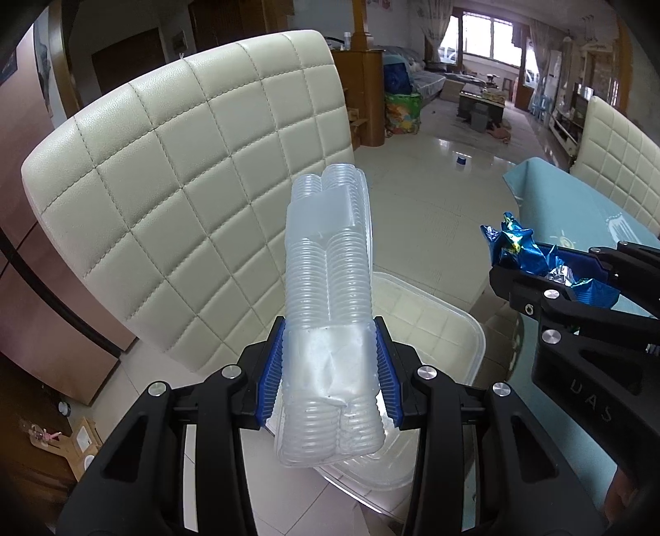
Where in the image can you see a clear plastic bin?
(446, 313)

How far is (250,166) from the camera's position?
0.839ft

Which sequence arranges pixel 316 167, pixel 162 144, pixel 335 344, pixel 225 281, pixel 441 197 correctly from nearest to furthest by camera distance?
pixel 335 344, pixel 162 144, pixel 225 281, pixel 316 167, pixel 441 197

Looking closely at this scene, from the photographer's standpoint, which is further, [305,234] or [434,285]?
[434,285]

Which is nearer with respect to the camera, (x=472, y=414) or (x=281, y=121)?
(x=472, y=414)

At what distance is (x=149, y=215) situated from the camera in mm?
181

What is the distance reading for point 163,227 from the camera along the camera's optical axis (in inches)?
7.74

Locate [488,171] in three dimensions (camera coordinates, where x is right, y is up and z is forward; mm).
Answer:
(1315, 773, 1709)

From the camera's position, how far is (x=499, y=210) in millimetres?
1387

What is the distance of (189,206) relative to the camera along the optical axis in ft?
0.704

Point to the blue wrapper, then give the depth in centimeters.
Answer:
(532, 256), 9.3 centimeters

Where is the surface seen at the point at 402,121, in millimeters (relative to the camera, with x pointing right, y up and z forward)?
(696, 1362, 2080)

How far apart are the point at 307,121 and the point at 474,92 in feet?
11.495

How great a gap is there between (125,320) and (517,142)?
349.8 cm

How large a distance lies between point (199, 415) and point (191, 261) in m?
0.213

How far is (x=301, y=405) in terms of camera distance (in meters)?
0.089

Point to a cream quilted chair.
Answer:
[173,206]

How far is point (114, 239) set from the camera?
0.155m

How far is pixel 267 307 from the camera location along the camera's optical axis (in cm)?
36.7

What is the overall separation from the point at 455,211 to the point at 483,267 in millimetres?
438
